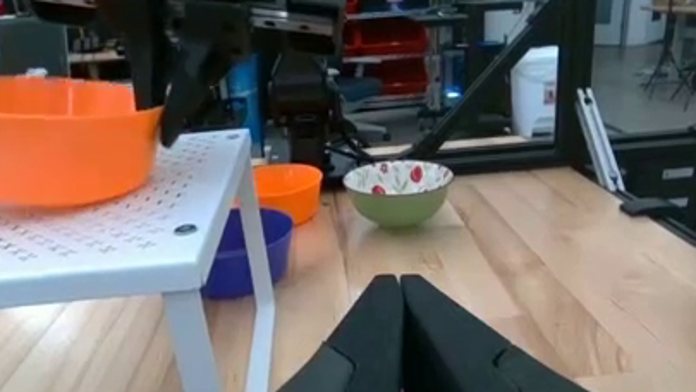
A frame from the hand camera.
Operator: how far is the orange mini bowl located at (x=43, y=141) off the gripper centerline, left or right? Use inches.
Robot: Left by 6.0 in
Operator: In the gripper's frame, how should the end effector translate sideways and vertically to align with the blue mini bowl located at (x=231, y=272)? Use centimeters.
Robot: Left by 11.8 cm / down by 16.5 cm
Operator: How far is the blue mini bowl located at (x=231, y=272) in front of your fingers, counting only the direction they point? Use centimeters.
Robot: 34.7 cm
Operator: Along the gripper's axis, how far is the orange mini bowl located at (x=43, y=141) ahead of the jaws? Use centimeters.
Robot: 15.1 cm
